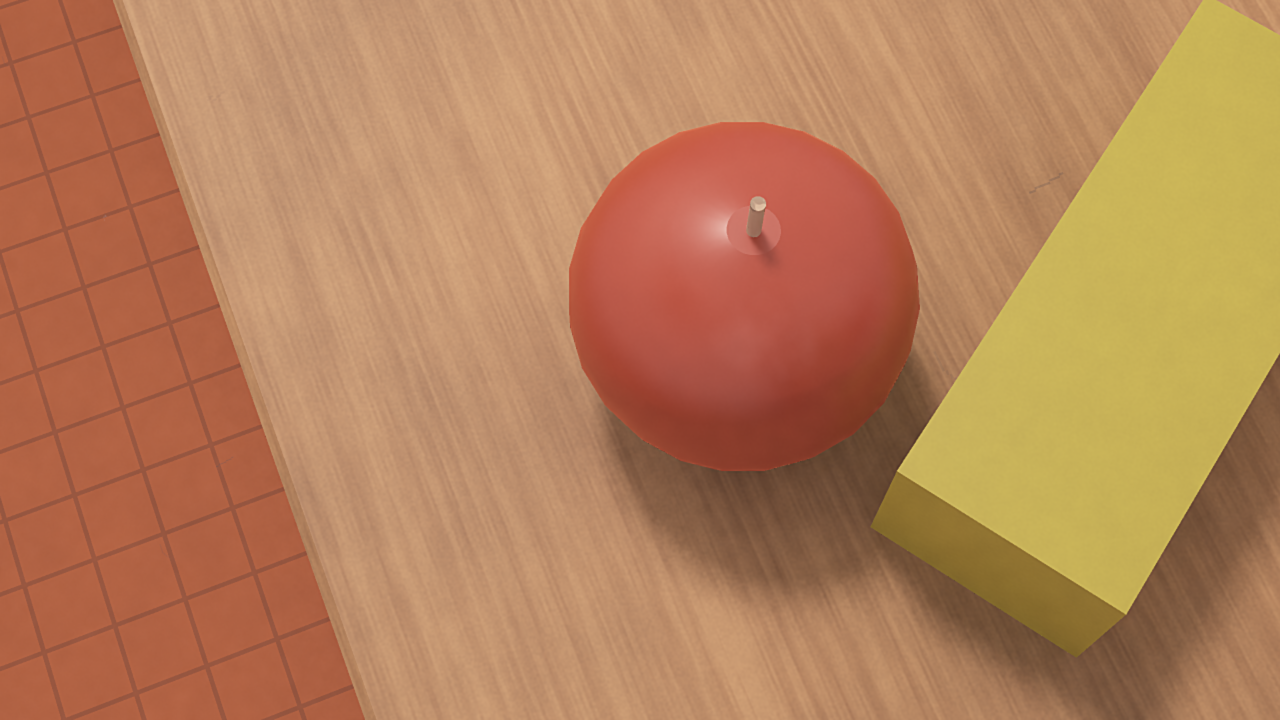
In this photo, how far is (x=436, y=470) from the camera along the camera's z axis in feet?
1.148

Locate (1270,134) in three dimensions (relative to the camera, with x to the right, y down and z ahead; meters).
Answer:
(0.113, -0.040, 0.337)

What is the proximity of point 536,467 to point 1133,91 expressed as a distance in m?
0.143

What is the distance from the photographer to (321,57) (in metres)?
0.380

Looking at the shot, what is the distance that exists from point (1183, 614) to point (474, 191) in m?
0.156

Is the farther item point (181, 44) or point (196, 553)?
point (196, 553)

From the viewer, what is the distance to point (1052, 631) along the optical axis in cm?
33.5

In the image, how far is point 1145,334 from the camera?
0.323 meters

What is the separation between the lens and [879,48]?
15.04 inches

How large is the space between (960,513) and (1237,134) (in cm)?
8.8

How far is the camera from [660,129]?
37.5 cm

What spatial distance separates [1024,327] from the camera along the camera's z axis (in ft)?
1.060

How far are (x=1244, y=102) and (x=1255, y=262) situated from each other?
0.031 meters

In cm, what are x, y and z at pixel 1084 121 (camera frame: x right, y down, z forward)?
(8.9, -4.8, 37.7)

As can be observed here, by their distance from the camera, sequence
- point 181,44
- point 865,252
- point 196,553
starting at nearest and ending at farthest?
point 865,252, point 181,44, point 196,553

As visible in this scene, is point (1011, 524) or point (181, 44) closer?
point (1011, 524)

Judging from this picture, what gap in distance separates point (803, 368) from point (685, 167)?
39mm

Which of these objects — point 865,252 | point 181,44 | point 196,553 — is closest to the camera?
point 865,252

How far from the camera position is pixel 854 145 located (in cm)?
37.4

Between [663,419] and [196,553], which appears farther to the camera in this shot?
[196,553]

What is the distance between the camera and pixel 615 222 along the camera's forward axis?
31.5cm

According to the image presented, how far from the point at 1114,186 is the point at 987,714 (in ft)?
0.317

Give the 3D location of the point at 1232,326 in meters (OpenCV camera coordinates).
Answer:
(0.102, -0.006, 0.324)
